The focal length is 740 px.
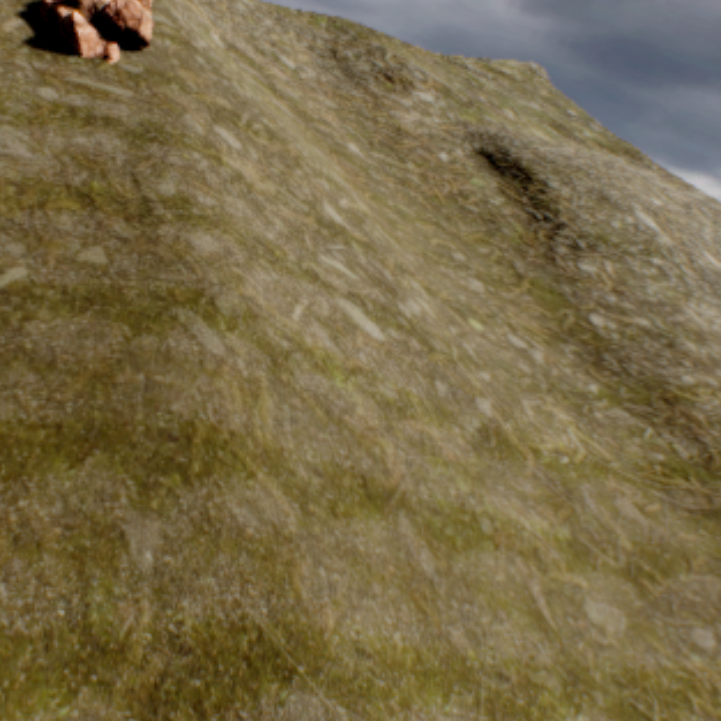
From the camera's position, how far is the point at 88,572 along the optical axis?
34.8ft

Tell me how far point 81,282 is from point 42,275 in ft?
2.49

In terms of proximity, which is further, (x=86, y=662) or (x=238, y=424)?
(x=238, y=424)

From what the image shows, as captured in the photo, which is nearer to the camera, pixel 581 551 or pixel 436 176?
pixel 581 551

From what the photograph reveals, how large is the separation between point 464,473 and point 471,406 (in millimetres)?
3124

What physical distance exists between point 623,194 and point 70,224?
3090cm

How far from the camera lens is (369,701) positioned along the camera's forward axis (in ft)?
38.9

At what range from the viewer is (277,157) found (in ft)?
71.6

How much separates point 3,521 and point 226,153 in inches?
487

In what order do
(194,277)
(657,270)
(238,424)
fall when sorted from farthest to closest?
(657,270)
(194,277)
(238,424)

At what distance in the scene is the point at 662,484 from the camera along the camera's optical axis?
23291 mm

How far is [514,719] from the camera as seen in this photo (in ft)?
44.7

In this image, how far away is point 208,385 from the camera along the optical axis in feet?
44.0

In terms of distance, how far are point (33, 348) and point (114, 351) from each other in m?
1.41

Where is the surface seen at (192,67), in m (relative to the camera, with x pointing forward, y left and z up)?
(21.76, 5.34, 9.33)

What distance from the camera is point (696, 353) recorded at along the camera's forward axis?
1166 inches

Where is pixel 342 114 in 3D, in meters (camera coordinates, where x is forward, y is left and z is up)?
(35.20, 0.98, 12.29)

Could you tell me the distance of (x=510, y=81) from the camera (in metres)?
65.7

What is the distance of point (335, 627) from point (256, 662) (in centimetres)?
156

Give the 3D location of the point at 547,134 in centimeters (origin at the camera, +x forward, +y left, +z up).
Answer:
(5216, -1275, 1612)

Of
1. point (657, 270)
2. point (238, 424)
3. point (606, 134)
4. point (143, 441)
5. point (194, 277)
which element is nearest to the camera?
point (143, 441)

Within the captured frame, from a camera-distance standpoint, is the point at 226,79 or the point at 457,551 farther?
the point at 226,79
